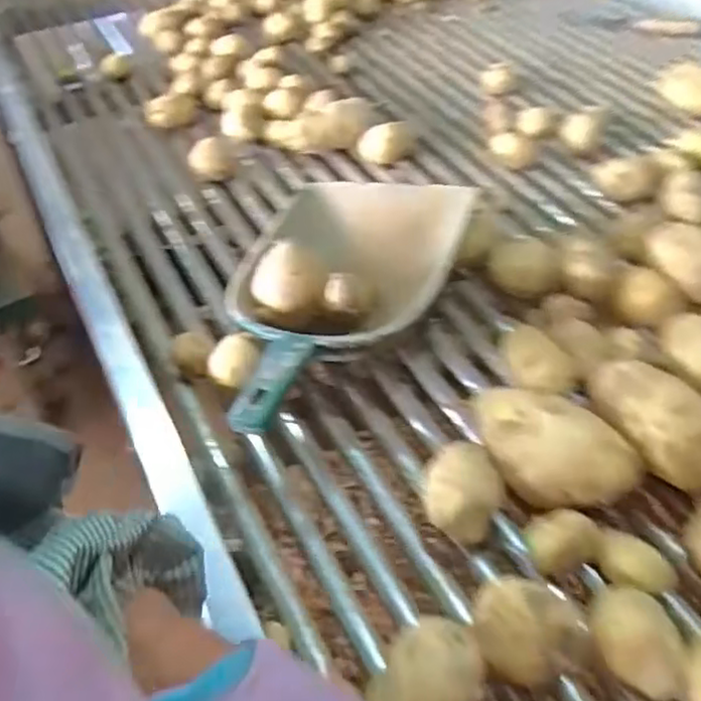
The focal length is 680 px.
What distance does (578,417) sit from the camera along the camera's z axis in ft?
1.568

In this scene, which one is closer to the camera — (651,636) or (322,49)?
(651,636)

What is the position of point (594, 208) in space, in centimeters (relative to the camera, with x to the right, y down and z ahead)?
(27.1, -15.8, 74.7)

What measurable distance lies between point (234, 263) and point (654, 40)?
2.446ft

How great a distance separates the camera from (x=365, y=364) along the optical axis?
1.940 ft

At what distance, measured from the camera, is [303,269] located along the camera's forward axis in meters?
0.563

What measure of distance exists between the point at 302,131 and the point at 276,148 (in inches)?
1.95

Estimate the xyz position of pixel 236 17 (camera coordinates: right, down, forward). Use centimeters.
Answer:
(-18.9, -55.0, 107.1)

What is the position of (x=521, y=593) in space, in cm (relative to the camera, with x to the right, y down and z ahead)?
(10.3, 14.4, 43.2)

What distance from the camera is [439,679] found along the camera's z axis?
0.392m

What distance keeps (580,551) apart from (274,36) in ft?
2.839

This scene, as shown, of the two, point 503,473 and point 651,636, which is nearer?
point 651,636

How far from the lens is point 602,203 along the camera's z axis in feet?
2.430

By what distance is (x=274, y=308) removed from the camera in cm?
56.6

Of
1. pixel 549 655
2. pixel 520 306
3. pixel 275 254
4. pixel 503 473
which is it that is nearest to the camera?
pixel 549 655

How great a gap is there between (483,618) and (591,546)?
91 mm

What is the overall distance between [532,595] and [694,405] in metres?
0.167

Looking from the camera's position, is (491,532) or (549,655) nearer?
(549,655)

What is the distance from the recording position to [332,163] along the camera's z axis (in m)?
0.819

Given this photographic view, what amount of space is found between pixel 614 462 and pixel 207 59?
29.56 inches

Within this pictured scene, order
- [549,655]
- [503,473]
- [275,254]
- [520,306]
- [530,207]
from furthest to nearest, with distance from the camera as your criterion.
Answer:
[530,207]
[520,306]
[275,254]
[503,473]
[549,655]

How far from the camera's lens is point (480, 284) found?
0.669 m

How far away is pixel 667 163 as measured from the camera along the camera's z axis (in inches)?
28.97
